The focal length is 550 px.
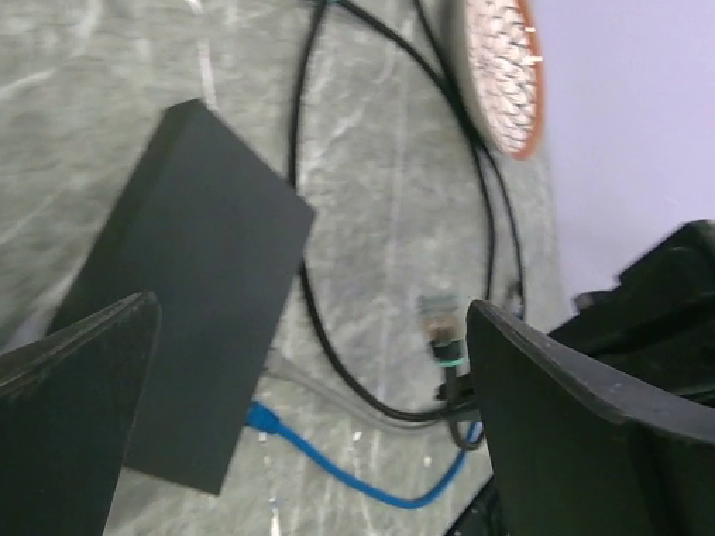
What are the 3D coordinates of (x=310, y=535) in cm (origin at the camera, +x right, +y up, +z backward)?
(-2.9, -16.5, -34.6)

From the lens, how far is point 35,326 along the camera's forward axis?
0.703 ft

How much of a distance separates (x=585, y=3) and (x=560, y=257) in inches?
13.80

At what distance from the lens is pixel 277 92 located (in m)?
0.33

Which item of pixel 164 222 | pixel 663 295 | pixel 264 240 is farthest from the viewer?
pixel 264 240

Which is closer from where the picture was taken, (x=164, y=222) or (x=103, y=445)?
(x=103, y=445)

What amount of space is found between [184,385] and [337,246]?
16.3 centimetres

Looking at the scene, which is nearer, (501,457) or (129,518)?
(501,457)

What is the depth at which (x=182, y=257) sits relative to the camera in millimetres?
242

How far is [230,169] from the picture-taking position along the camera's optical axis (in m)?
0.27

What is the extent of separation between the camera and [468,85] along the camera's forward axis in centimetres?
49.3

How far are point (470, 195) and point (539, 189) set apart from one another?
22.1 cm

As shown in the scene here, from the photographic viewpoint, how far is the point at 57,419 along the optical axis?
0.10m

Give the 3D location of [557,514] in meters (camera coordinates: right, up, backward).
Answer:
(0.033, -0.040, -0.093)

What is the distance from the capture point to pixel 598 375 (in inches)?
3.74

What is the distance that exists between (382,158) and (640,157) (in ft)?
1.63

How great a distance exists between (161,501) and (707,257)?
0.25 m

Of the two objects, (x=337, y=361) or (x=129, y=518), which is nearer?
(x=129, y=518)

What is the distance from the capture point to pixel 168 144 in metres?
0.24

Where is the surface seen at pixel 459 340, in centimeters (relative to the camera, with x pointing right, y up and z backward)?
(3.5, -2.5, -19.4)

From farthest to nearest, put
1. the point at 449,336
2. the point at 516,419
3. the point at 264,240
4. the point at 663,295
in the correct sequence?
the point at 264,240 → the point at 663,295 → the point at 449,336 → the point at 516,419

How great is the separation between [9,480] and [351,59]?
1.200 ft

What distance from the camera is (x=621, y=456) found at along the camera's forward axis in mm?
73
